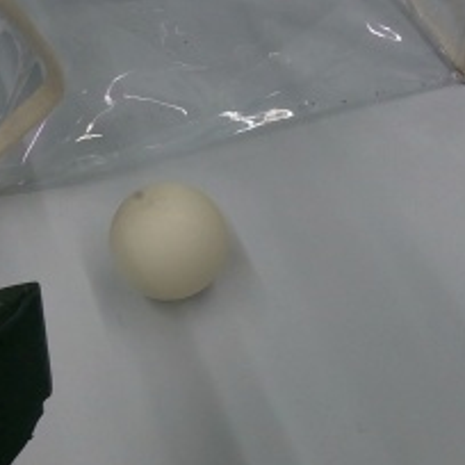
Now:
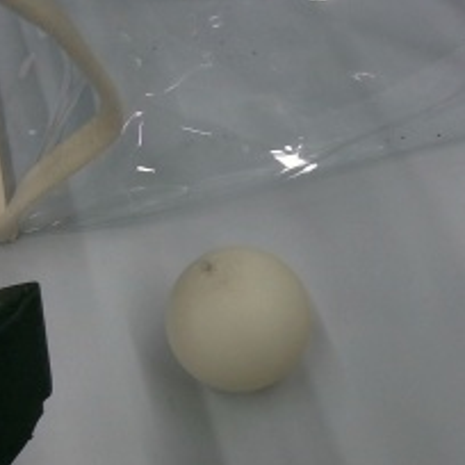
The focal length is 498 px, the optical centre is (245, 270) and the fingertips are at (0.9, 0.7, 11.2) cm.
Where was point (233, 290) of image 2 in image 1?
[158, 208]
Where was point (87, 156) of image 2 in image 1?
[38, 115]
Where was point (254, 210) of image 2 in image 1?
[186, 165]
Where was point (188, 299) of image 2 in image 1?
[123, 221]
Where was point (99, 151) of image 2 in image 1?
[47, 110]
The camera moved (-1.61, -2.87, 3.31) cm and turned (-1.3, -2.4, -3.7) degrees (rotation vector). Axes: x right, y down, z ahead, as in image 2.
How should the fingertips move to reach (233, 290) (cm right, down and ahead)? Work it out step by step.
Match in image 1: (158, 208)
Lens distortion: small
Corrected for the turn = (158, 208) rotated by (1.3, 2.4, 3.7) degrees = (184, 192)
Parallax in y = 192 - 290 = -98 px
Pixels from centre = 192 - 270 = -78 px
Depth = (focal length · move down - pixels from centre · move ahead) / parallax = (498 · (-2.87) - (-78) · 3.31) / (-98) = (-1429.26 - (-258.18)) / (-98) = -1171.08 / (-98) = 11.9 cm
Right of the camera = (x - centre x) · depth / focal length = (233 - 245) · 11.9 / 498 = -0.3 cm
Down from the camera = (y - centre y) · depth / focal length = (290 - 270) · 11.9 / 498 = 0.5 cm
Offset = (right, down, depth) - fingertips = (-0.3, 0.5, 11.9) - (0.9, 0.7, 11.2) = (-1.2, -0.2, 0.7) cm
Is that point where the fingertips would close? maybe
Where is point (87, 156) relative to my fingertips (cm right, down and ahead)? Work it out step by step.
Match in image 1: (38, 115)
Lens distortion: small
Corrected for the turn = (38, 115) rotated by (1.3, 2.4, 3.7) degrees = (71, 93)
Parallax in y = 93 - 156 = -63 px
Pixels from centre = 93 - 270 = -177 px
Depth = (focal length · move down - pixels from centre · move ahead) / parallax = (498 · (-2.87) - (-177) · 3.31) / (-63) = (-1429.26 - (-585.87)) / (-63) = -843.39 / (-63) = 13.4 cm
Right of the camera = (x - centre x) · depth / focal length = (87 - 245) · 13.4 / 498 = -4.3 cm
Down from the camera = (y - centre y) · depth / focal length = (156 - 270) · 13.4 / 498 = -3.1 cm
Offset = (right, down, depth) - fingertips = (-4.3, -3.1, 13.4) - (0.9, 0.7, 11.2) = (-5.2, -3.8, 2.2) cm
Is that point where the fingertips would close? no
